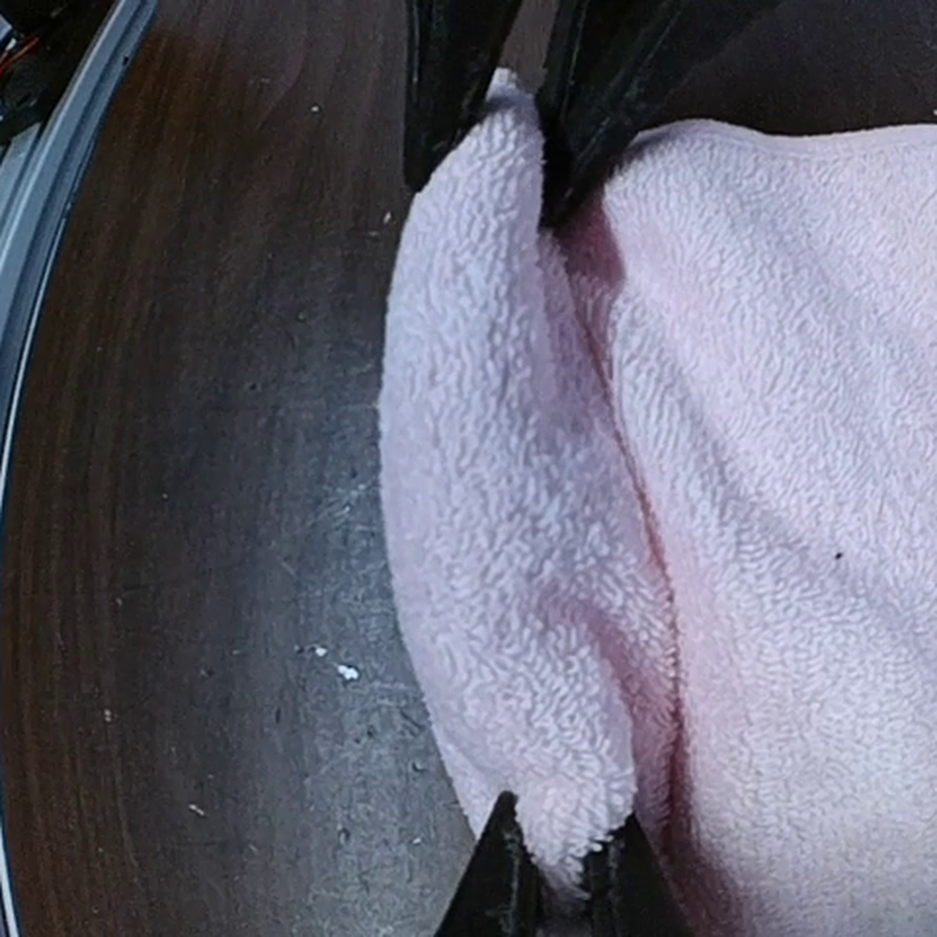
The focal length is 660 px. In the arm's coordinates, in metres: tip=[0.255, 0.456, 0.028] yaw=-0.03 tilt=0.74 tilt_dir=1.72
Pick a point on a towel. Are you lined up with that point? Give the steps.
Towel: pixel (775, 457)
Where the gripper would land if lowered vertically: (565, 819)
Offset right in the picture ≈ 0.035 m
Offset up in the picture ≈ 0.055 m
Picture right, in the arm's axes = (cos(yaw), sin(yaw)) = (cos(-0.03), sin(-0.03)) = (1.000, -0.030)
Picture up, in the arm's axes = (-sin(yaw), cos(yaw)) = (0.030, 1.000)
Move = offset right · picture right + offset up · picture up = 0.035 · (1.000, -0.030) + 0.055 · (0.030, 1.000) = (0.037, 0.054) m
New position = tip + move = (0.255, 0.456) + (0.037, 0.054) = (0.292, 0.510) m
Distance to move = √(0.037² + 0.054²) = 0.065 m
Lined up (within 0.02 m)? 0.065 ≥ 0.02, so no
